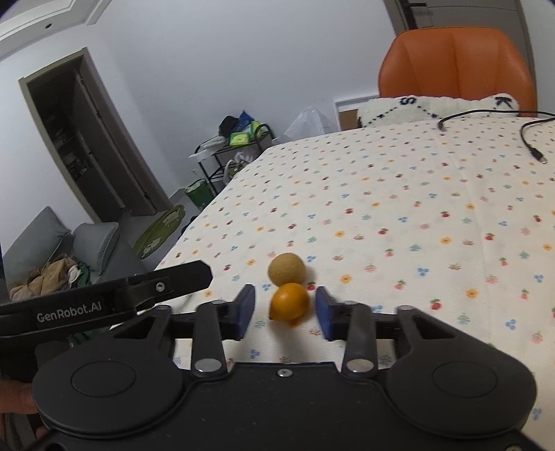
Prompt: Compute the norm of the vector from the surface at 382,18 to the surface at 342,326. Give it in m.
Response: about 1.623 metres

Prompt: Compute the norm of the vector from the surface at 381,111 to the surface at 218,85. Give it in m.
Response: about 1.517 metres

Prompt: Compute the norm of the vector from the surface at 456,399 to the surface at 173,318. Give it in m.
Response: about 0.092 metres

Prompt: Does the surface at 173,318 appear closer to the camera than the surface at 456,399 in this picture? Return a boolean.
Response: false

